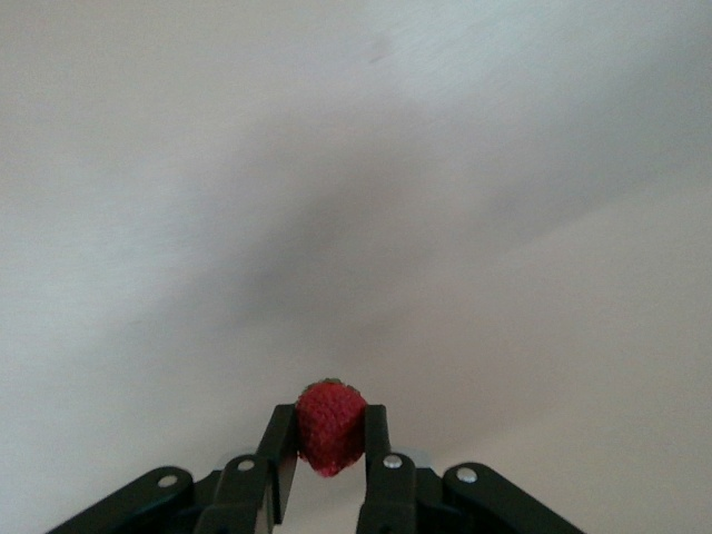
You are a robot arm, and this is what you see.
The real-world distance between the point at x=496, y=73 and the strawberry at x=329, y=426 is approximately 8.0 inches.
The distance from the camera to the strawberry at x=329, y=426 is 6.0 inches.
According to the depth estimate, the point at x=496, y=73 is 9.3 inches from the camera.
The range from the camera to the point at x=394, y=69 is 9.4 inches.
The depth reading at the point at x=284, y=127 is 10.0 inches.
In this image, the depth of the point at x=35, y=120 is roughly 10.4 inches.
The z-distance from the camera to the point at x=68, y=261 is 11.7 inches.
